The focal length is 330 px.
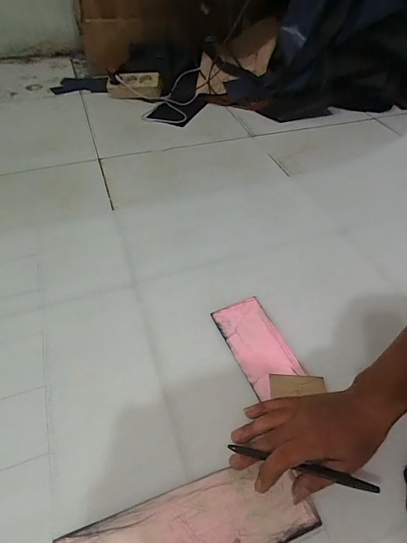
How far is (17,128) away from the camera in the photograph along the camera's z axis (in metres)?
0.867

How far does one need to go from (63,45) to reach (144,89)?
1.635 ft

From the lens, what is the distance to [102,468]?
14.31 inches

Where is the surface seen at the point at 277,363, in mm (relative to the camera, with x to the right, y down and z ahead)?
(99, 122, 443)

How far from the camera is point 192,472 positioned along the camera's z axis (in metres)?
0.361

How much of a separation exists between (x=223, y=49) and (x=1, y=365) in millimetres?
1025

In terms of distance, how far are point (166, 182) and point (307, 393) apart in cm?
49.2

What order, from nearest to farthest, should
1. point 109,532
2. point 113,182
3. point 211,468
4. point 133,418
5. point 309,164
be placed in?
point 109,532, point 211,468, point 133,418, point 113,182, point 309,164

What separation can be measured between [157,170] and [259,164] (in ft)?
0.786

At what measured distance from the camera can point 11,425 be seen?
388mm

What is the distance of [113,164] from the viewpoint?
0.737 m

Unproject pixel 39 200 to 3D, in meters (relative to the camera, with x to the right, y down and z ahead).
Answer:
(-0.317, -0.138, 0.647)

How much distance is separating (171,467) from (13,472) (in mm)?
169

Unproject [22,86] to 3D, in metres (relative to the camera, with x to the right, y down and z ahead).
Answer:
(-0.545, -0.556, 1.003)

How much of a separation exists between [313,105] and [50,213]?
0.762 meters

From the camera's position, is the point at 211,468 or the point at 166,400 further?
the point at 166,400

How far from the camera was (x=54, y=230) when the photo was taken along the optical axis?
594 millimetres

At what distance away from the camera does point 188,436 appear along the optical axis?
387 mm

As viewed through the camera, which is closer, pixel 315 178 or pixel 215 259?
pixel 215 259

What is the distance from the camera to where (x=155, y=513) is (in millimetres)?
336

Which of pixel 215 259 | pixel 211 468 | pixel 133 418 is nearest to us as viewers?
pixel 211 468

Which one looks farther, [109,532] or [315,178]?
[315,178]

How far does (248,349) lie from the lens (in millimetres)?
454
